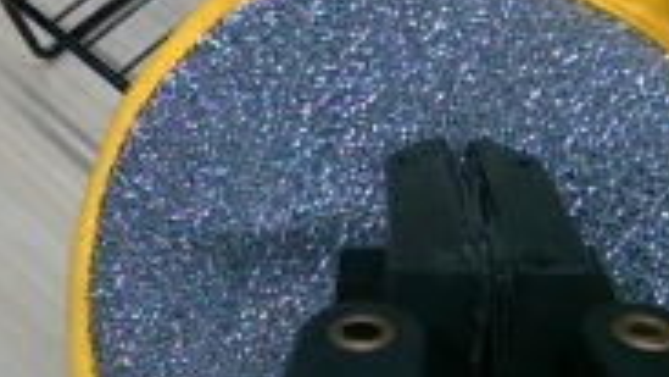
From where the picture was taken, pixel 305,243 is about 13 centimetres away.
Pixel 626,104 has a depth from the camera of 12 centimetres.
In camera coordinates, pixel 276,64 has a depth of 13 centimetres.
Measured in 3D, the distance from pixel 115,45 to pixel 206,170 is 20 centimetres.
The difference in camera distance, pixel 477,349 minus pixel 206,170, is -5 centimetres.
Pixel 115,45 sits 32 centimetres from the camera.
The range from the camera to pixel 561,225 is 8 centimetres.
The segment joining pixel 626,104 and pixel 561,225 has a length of 4 centimetres.
